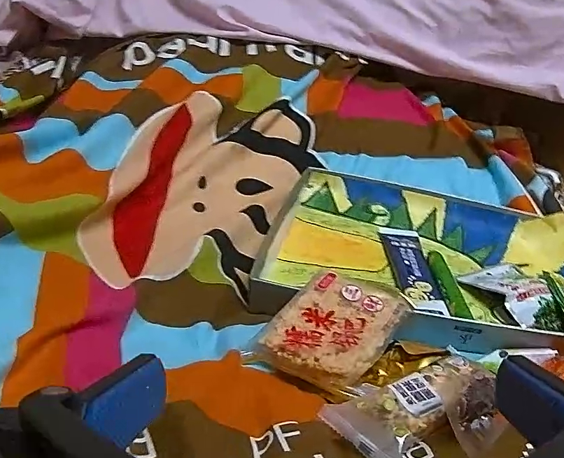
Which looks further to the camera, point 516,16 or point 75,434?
point 516,16

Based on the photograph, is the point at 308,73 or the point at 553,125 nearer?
the point at 308,73

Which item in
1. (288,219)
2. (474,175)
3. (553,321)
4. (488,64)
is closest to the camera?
(553,321)

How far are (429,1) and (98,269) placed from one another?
66.9 cm

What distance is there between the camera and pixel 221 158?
59.4 cm

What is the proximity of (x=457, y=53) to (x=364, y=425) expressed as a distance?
2.240 ft

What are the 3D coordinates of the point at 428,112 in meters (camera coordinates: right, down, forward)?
(0.220, -0.177, 0.753)

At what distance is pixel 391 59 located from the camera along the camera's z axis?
0.790 m

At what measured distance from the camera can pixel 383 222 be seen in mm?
603

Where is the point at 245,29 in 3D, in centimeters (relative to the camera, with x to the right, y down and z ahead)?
(-6.2, -31.4, 78.0)

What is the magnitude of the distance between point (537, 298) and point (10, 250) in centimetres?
46.3

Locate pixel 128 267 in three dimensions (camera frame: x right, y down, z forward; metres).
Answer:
(-0.130, 0.032, 0.424)

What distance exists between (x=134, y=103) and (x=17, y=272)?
312 mm

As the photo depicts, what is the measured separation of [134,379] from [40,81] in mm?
682

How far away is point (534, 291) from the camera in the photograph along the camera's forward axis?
1.519ft

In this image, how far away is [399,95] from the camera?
774 mm

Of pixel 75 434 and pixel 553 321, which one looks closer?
pixel 75 434

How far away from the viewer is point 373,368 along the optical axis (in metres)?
0.353

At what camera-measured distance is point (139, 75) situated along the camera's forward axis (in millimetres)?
675

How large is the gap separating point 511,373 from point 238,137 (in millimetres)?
538

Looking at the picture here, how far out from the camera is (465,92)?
0.843 m

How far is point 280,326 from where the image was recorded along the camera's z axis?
1.169ft

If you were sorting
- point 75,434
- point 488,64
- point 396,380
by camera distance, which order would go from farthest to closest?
1. point 488,64
2. point 396,380
3. point 75,434
